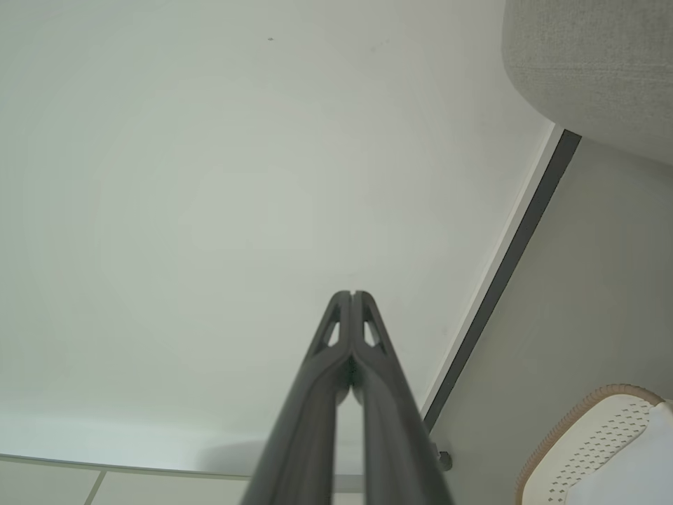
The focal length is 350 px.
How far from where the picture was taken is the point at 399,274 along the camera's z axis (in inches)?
30.87

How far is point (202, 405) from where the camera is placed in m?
0.965

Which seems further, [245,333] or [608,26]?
[245,333]

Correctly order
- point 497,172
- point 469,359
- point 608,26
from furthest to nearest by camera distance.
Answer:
point 469,359 → point 497,172 → point 608,26

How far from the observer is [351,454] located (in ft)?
3.494

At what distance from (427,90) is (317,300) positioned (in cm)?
48.8

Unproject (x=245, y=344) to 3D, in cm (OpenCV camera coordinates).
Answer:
(-22.9, 23.3, 86.7)

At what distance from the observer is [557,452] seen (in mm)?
425

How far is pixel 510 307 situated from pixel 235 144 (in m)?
0.682

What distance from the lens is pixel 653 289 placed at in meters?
0.457

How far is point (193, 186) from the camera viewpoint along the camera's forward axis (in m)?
0.681

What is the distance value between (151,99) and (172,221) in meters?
0.222

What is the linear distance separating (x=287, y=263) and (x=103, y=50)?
0.474 m

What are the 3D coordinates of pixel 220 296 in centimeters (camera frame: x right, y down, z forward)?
(-26.5, 10.1, 79.9)

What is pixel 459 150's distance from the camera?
2.164 ft

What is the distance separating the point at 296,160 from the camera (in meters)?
0.663

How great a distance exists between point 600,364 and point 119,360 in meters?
1.055

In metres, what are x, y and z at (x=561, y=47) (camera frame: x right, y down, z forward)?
(0.176, -0.161, 0.264)

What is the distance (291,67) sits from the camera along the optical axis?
593 millimetres

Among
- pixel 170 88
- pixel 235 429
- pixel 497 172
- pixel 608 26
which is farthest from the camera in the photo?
pixel 235 429

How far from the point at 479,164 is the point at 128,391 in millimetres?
1042

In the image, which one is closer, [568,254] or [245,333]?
[568,254]

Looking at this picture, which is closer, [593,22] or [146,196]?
[593,22]
